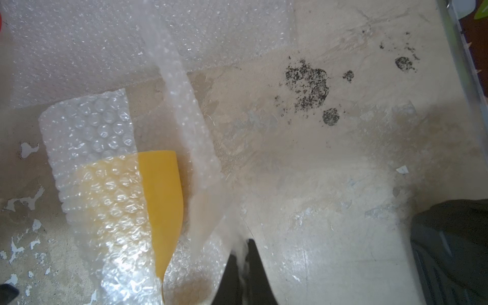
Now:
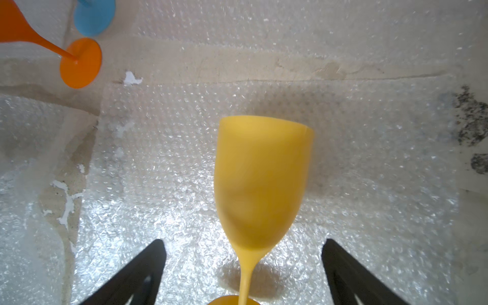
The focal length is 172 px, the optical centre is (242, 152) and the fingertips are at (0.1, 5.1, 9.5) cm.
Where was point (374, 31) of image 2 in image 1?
[222, 37]
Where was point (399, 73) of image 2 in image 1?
[253, 66]
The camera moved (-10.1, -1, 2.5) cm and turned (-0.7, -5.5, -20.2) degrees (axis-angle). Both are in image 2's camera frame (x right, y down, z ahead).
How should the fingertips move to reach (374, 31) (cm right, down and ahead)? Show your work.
Same point in image 1: (222, 37)
Lens distortion: small
Corrected for the turn = (222, 37) rotated by (0.7, 5.5, 20.2) degrees = (280, 36)
Shift in x = 280 - 374 = -94 px
Pixels from centre = 280 - 242 = 38 px
Depth = (focal length · move right - pixels from centre · move ahead) / shift = (172 · (-10.1) - 38 · 2.5) / (-94) = (-1737.2 - 95) / (-94) = -1832.2 / (-94) = 19.5 cm
Right of the camera ≈ 15.0 cm
Down from the camera ≈ -12.8 cm
Offset = (right, down, depth) - fingertips = (15.0, -12.8, 19.5) - (0.1, 5.1, 9.5) = (14.9, -17.9, 10.0) cm
Is that point where the fingertips would close? no
